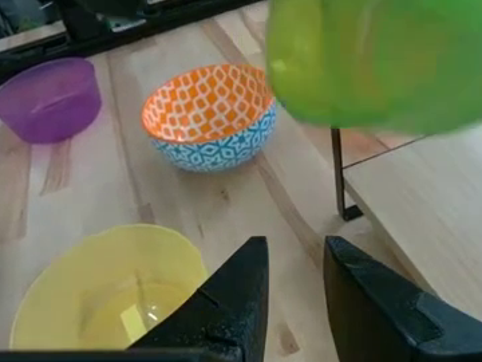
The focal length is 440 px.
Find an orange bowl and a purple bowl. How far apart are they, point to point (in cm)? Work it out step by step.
Orange bowl: pixel (213, 99), depth ~ 43.2 cm
Purple bowl: pixel (48, 111), depth ~ 45.9 cm
Gap across the image ~ 17.7 cm
Depth gap = 45.9 - 43.2 = 2.7 cm
Distance = sqrt(gap across the image**2 + depth gap**2) = sqrt(17.7**2 + 2.7**2) = 17.9 cm
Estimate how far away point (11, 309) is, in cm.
32.4
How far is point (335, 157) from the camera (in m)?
0.289
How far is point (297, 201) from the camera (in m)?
0.350
